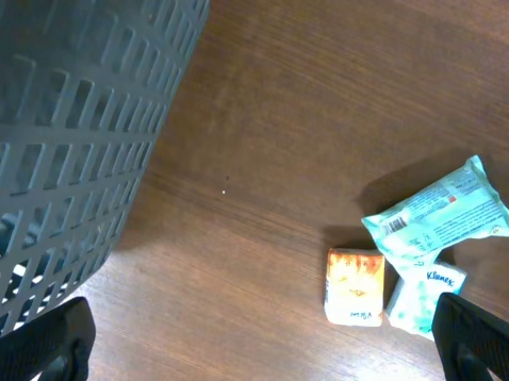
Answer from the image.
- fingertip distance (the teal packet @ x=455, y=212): 286 mm
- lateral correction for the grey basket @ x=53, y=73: left
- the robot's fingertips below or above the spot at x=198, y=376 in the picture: above
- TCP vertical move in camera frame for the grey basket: up
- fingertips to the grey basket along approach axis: 101 mm
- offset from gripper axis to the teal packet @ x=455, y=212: right: 175 mm, down: 85 mm
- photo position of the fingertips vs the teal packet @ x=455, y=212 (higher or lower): lower
